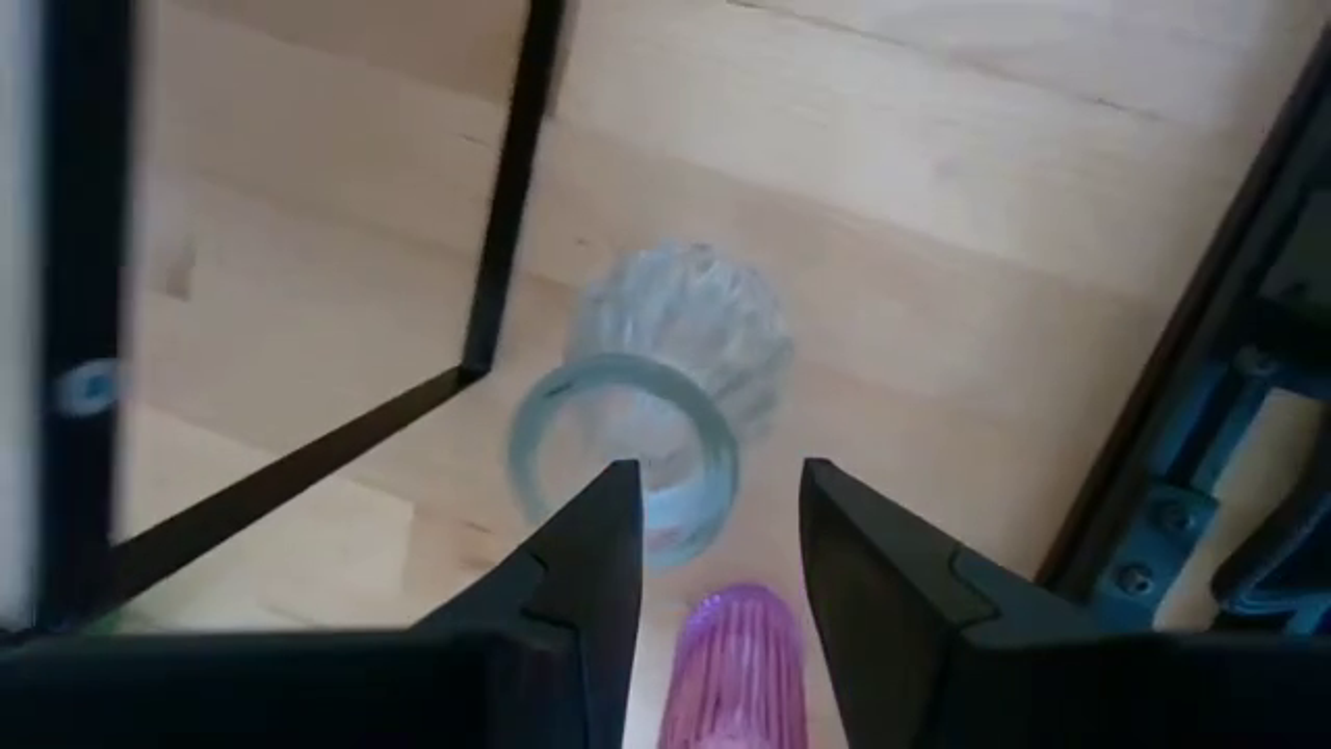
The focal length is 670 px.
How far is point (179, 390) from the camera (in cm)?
25.2
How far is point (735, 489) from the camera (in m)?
0.23
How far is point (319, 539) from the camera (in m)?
0.26
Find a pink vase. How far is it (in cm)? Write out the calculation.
Pixel: (737, 683)
Opposite edges: (674, 666), (801, 666)
Apparent size = 801 - 674 = 127 px
True size ≈ 3.9 cm
Distance from the camera = focal length × true size / apparent size = 670 × 3.9 / 127 = 20.6 cm
